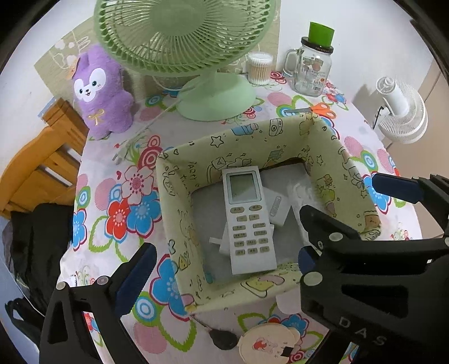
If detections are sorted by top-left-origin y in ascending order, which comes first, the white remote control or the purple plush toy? The purple plush toy.
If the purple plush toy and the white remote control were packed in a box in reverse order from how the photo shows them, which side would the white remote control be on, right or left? Left.
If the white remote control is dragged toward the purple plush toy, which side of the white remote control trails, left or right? Right.
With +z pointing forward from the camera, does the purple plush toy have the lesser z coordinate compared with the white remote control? No.
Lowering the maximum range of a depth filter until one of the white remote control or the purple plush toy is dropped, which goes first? The purple plush toy.
